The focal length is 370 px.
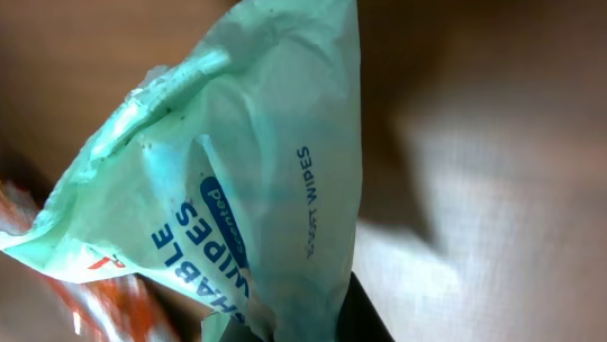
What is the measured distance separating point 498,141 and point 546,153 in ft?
0.043

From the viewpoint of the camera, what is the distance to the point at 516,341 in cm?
13.9

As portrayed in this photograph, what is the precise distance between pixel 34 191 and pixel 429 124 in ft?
0.719

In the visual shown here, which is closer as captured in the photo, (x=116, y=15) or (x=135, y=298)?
(x=116, y=15)

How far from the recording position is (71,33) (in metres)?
0.142

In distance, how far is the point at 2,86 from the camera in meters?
0.172

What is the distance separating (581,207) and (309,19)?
0.310 ft

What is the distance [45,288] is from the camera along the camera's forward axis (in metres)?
0.265

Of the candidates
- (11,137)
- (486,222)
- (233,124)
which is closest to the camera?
(233,124)

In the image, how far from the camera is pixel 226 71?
0.085 meters

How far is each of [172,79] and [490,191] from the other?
9.8 centimetres

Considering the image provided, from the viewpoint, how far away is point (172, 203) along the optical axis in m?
0.078

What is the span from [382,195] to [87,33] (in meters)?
0.129

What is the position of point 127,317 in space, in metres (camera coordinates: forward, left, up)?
(0.201, 0.099, -0.083)

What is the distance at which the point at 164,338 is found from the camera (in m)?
0.207

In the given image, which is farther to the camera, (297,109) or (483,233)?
(483,233)

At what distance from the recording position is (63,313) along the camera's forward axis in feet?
0.900

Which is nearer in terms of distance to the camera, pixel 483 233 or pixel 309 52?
pixel 309 52

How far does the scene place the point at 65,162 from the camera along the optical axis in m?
0.184

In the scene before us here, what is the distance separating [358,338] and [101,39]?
0.141m

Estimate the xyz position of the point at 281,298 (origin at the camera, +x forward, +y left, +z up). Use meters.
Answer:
(0.075, 0.005, -0.026)

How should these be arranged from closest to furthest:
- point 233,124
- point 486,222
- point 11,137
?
point 233,124
point 486,222
point 11,137

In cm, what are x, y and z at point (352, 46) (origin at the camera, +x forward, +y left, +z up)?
(8.6, -1.1, 2.9)
